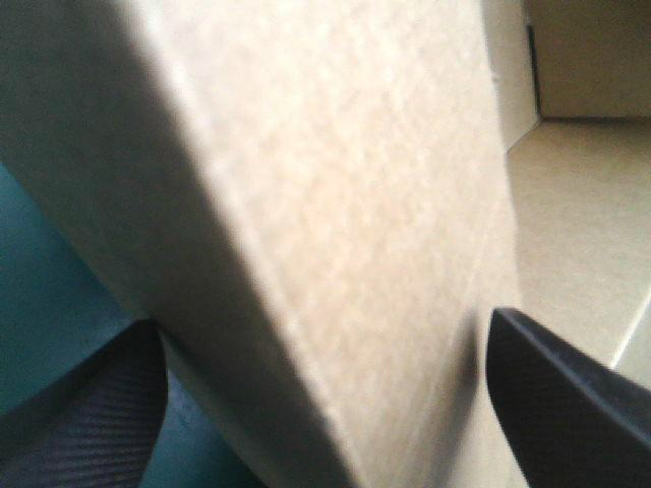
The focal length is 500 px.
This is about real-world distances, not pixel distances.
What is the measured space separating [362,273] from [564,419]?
0.140ft

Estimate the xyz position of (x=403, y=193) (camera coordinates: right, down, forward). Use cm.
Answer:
(1.6, -0.5, 9.7)

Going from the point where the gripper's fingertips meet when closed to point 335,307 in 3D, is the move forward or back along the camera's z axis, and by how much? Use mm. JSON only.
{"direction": "back", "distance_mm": 41}

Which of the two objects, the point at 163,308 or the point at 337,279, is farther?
the point at 163,308

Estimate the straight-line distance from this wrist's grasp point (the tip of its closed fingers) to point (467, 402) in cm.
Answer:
3.9

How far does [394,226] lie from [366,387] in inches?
1.15

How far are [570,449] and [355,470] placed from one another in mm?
36

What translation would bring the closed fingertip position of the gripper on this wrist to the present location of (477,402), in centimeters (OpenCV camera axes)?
(4.0, 1.7, 1.4)

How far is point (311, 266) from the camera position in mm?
74

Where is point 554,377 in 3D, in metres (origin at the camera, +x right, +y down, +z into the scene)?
(0.041, 0.028, 0.089)

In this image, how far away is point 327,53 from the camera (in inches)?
2.98

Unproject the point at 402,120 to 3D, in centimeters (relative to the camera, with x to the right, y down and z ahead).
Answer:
(1.5, -1.9, 9.6)

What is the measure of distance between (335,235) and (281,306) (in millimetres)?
15

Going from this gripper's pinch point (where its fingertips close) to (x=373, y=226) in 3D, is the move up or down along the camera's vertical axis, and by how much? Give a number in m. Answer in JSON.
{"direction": "up", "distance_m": 0.030}

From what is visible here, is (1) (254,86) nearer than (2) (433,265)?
Yes

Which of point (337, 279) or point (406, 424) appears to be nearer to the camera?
point (337, 279)

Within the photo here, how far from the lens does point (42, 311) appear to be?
22.6cm

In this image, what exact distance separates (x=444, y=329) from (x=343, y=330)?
42 mm

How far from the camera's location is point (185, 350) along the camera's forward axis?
0.120 metres

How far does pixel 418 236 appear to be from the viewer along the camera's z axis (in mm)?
102

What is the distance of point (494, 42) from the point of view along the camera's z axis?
0.999 feet

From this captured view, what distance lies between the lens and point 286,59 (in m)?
0.069

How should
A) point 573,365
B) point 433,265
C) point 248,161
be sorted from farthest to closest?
point 433,265, point 573,365, point 248,161

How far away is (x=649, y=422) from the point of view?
7.1 centimetres

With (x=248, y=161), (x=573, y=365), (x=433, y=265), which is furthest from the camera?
(x=433, y=265)

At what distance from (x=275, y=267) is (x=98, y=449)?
49mm

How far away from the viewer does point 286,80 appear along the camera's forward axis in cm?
6.9
